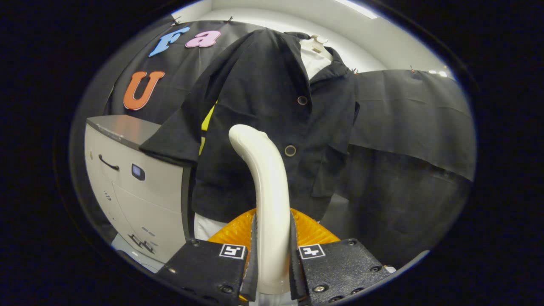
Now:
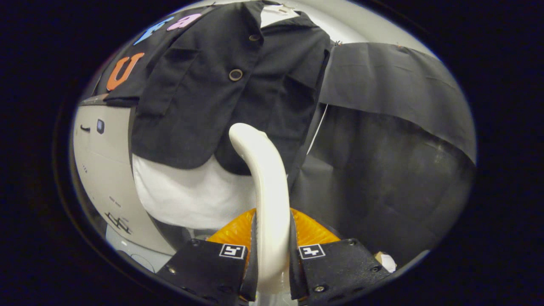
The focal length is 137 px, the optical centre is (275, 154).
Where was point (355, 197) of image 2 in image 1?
[367, 225]
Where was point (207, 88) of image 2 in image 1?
hidden
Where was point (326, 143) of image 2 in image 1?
[342, 179]
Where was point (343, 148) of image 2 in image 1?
[359, 183]
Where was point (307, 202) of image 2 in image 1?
hidden
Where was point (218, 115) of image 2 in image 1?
hidden
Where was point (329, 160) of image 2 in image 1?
[345, 194]
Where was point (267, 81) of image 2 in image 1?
[314, 154]
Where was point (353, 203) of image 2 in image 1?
[365, 230]
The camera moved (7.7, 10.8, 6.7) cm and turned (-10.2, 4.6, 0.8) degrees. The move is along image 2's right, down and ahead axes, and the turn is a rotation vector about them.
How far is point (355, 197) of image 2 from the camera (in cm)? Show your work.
In image 1: (367, 225)
Lens distortion: too large to triangulate
Estimated depth ~ 63.7 cm
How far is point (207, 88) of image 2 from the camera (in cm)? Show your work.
In image 1: hidden, so can't triangulate
Estimated depth ~ 18.0 cm
